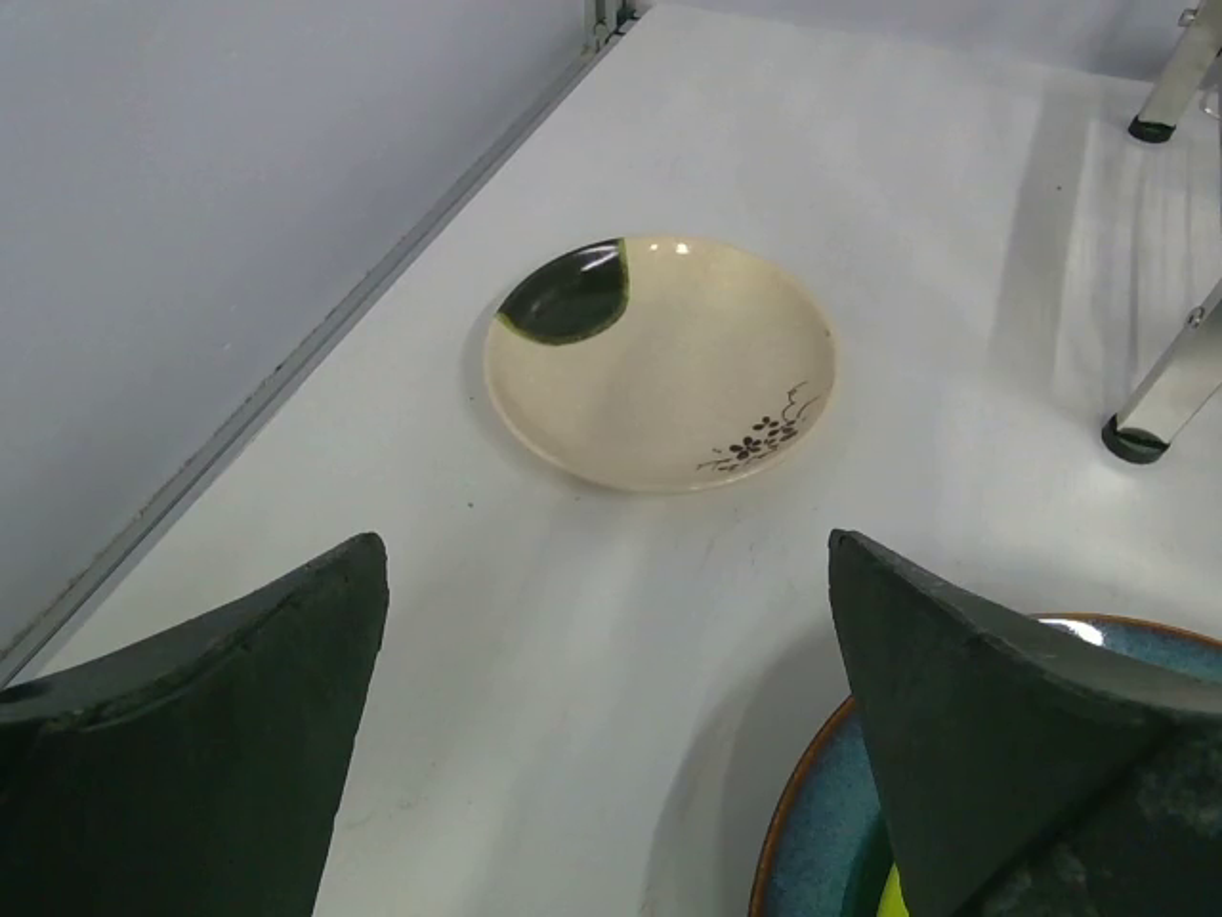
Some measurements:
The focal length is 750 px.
Question: For grasp planning: is the width of the cream plate at (x=655, y=362) more than 6 centimeters?
Answer: Yes.

Question: Which is it for the blue-grey plate at (x=825, y=858) to reach the cream plate at (x=655, y=362): farther from the camera, or closer to it?
Answer: Farther.

Question: In the displayed image, does the cream plate at (x=655, y=362) lie down or up relative to the blue-grey plate at (x=825, y=858)?
Answer: Up.

Question: Should the blue-grey plate at (x=825, y=858) go left or right if it is to be horizontally centred in this photo?
Answer: Left.

